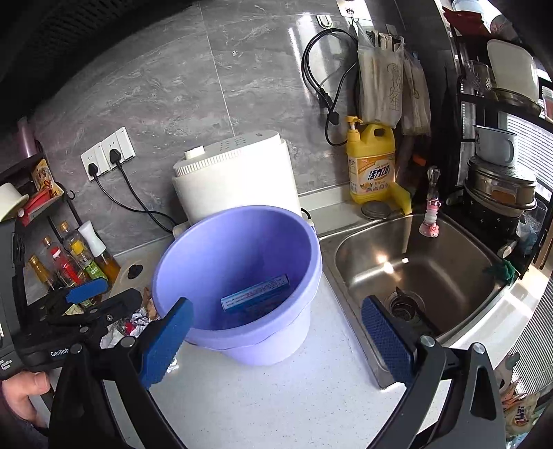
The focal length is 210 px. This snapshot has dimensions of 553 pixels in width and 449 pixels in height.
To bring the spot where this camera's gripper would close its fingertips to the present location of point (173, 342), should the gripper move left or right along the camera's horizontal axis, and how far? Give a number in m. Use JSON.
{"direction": "left", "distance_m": 0.050}

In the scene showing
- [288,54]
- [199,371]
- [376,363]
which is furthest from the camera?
[288,54]

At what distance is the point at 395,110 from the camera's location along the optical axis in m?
0.436

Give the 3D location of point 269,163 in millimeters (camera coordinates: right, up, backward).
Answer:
(-11, 114, -323)

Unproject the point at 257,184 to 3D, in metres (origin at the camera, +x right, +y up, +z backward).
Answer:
(-0.031, 0.081, -0.330)

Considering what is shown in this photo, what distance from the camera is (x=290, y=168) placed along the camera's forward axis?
0.359 m

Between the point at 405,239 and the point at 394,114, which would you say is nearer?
the point at 394,114

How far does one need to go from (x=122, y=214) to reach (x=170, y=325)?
24.99 inches

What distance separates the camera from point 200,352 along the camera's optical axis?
0.325 m

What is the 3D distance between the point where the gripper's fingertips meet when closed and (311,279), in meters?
0.072

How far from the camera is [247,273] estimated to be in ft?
1.249

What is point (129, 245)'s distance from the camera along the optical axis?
1.928ft

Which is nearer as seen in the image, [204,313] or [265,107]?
[204,313]

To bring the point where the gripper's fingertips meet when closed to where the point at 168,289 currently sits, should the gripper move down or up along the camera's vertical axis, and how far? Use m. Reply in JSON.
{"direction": "down", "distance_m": 0.033}

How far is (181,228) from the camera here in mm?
436

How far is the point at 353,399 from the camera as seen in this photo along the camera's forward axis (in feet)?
0.707

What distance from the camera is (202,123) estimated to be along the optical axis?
469mm

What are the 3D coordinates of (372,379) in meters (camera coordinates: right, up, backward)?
(0.137, -0.207, -0.231)

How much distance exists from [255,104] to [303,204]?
0.325 meters

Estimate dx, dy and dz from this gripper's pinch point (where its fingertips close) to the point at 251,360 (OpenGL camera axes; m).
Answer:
(-0.037, -0.137, -0.129)

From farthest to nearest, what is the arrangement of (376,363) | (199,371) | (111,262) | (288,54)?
(111,262) > (288,54) > (199,371) > (376,363)

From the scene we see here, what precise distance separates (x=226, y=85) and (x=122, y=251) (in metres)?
0.616

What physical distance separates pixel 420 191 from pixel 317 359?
1.893 feet

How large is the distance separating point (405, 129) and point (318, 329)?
1.925 ft

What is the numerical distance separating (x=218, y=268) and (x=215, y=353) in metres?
0.155

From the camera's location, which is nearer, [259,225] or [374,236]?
[259,225]

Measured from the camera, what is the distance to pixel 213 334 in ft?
0.547
